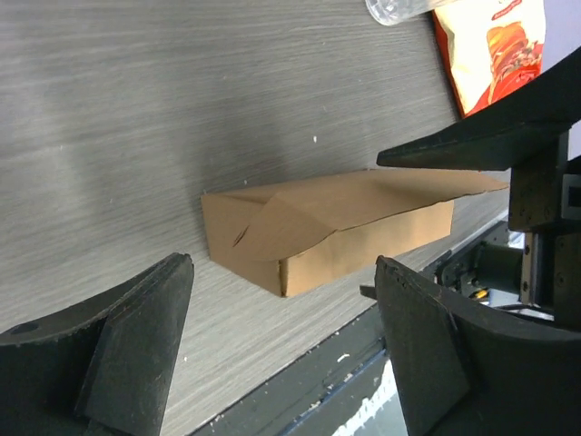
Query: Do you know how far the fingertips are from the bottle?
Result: About 11.8 inches
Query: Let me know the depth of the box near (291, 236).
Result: About 6.3 inches
